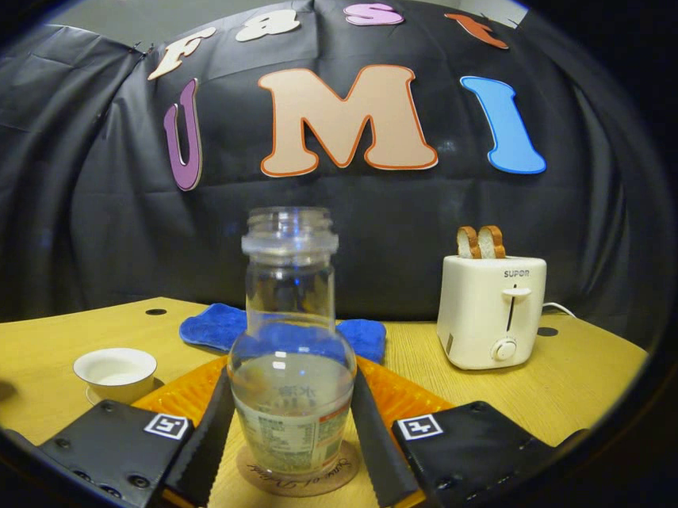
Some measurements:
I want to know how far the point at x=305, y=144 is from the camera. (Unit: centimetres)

54.7cm

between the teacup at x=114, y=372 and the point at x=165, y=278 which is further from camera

The point at x=165, y=278

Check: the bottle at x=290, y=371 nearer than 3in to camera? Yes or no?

No

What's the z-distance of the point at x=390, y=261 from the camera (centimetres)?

55.8cm

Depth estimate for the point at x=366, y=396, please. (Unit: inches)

4.0in

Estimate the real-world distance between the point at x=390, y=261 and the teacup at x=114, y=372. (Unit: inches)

21.7in

